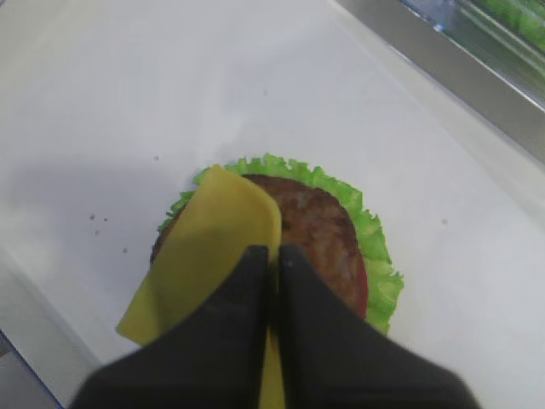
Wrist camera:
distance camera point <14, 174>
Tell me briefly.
Roughly 243 mm.
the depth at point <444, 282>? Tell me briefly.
Point <444, 282> sits about 203 mm away.
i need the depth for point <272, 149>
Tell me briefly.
Somewhere near 224 mm.
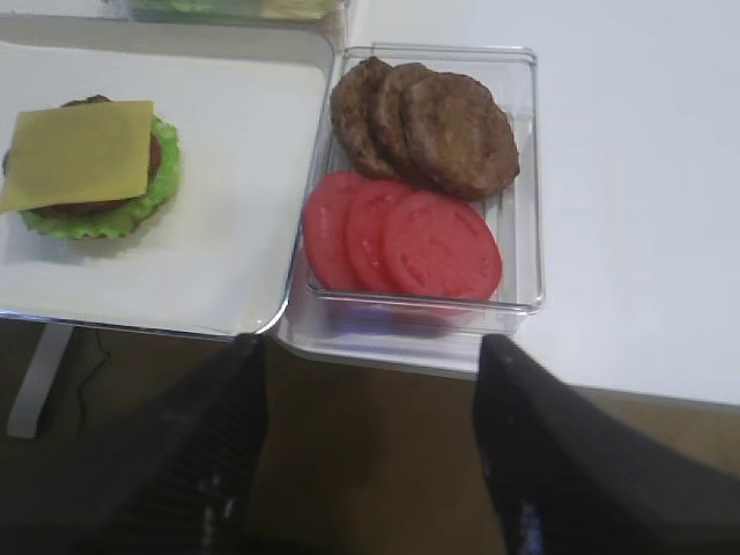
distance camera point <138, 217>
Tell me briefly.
Roughly 376 mm.
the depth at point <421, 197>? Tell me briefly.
Point <421, 197> sits about 357 mm away.
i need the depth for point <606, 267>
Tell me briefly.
Somewhere near 366 mm.
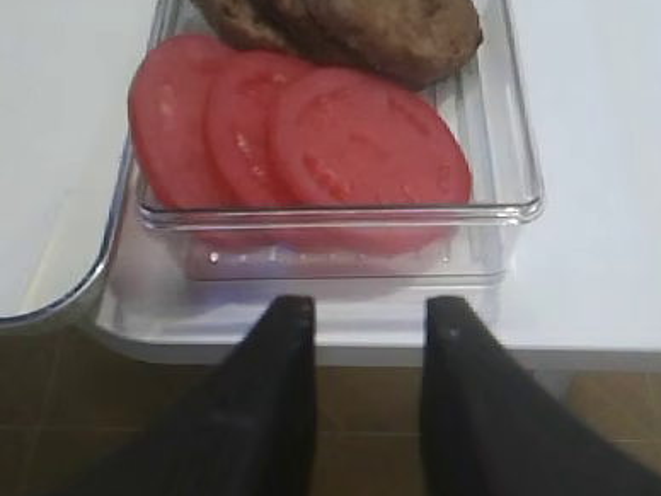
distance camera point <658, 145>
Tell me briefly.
Roughly 337 mm.
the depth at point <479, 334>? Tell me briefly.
Point <479, 334> sits about 104 mm away.
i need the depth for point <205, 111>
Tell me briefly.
Somewhere near 294 mm.
